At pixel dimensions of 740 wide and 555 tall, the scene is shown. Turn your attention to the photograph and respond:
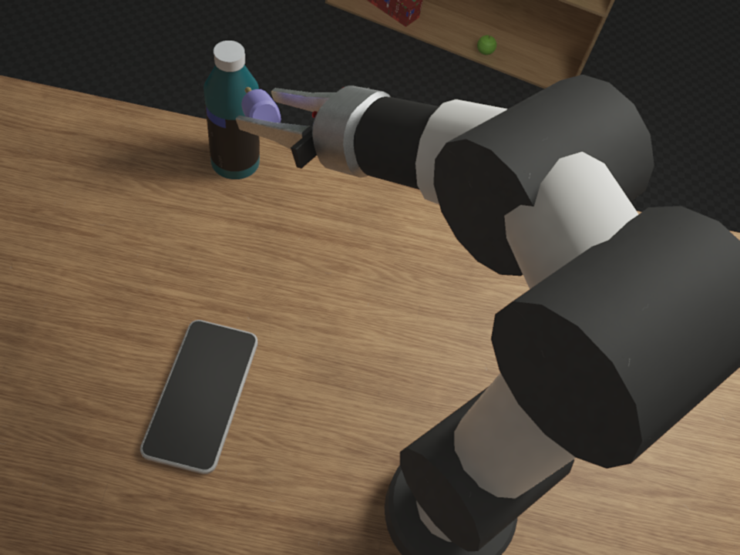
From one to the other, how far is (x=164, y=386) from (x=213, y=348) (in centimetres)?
6.0

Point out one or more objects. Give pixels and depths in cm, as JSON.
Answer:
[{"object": "phone", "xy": [200, 398], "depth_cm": 73.6}, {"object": "plug", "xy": [260, 105], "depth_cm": 58.3}]

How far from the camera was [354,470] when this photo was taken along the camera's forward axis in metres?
0.725

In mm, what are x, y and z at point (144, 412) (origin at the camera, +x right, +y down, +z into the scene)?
(-216, 129, 731)

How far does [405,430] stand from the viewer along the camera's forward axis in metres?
0.751

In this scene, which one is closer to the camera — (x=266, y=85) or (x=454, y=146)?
(x=454, y=146)

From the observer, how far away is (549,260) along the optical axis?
0.386 meters

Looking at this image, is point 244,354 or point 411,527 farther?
point 244,354

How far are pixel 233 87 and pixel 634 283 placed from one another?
1.790ft

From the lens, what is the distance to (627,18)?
255.9 cm

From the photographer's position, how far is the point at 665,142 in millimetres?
2279

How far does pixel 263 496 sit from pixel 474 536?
9.27 inches

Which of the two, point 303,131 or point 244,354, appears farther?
point 244,354

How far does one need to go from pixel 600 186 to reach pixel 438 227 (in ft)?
1.579

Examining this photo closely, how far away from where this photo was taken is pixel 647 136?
44.9 cm

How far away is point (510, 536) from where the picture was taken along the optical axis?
0.676m

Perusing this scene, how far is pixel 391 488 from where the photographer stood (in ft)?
2.252

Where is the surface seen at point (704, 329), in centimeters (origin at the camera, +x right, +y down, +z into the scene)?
(14.6, 2.3, 33.4)
